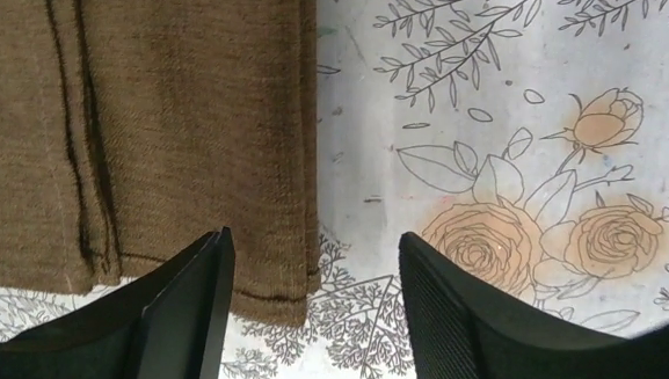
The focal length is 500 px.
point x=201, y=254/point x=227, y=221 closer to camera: point x=201, y=254
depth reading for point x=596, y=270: 6.4 inches
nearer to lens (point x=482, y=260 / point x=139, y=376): point x=139, y=376
